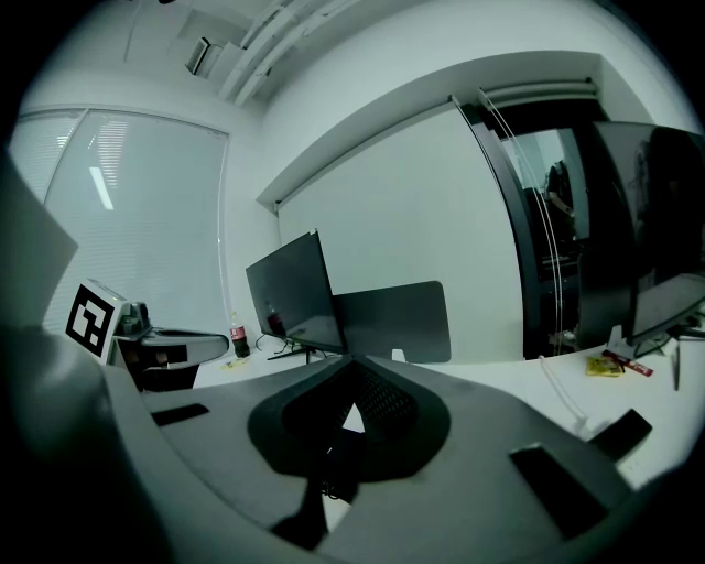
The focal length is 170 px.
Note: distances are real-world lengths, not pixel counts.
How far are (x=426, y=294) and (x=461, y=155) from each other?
0.559 metres

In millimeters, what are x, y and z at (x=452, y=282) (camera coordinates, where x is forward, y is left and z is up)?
(563, -362, -20)

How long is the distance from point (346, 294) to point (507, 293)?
0.570 meters

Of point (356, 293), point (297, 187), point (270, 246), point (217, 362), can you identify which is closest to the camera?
point (356, 293)

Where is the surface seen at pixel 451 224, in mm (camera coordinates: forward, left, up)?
(548, -357, 195)

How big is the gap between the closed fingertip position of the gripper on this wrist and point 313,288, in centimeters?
40.7

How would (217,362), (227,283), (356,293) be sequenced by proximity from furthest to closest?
(227,283) > (217,362) > (356,293)

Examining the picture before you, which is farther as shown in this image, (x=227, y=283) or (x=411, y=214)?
(x=227, y=283)

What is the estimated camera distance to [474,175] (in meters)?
0.476

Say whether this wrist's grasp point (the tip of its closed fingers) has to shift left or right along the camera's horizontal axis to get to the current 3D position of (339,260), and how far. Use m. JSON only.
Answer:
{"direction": "left", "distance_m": 0.066}

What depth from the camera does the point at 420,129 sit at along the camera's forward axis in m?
0.558

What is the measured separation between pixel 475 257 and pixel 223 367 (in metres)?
1.193

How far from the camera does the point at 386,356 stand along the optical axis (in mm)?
518

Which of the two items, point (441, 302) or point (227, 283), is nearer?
point (441, 302)

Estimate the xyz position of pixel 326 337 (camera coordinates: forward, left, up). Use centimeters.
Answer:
(50.3, 8.5, -19.1)

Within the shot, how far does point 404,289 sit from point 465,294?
0.898 ft

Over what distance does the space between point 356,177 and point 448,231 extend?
1.705 feet

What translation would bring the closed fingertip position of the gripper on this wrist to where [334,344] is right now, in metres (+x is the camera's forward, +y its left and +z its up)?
(0.382, 0.053, -0.153)

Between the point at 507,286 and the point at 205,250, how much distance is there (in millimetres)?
1534

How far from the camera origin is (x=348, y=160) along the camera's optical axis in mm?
788

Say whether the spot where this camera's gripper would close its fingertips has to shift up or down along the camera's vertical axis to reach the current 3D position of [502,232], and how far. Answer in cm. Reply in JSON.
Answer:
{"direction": "up", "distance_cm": 20.4}

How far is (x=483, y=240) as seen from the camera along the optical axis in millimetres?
491

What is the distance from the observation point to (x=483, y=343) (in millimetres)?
502

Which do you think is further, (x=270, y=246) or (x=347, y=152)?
(x=270, y=246)

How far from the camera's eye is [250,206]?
108.3 cm

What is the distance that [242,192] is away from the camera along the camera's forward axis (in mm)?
1042

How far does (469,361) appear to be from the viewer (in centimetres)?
52.9
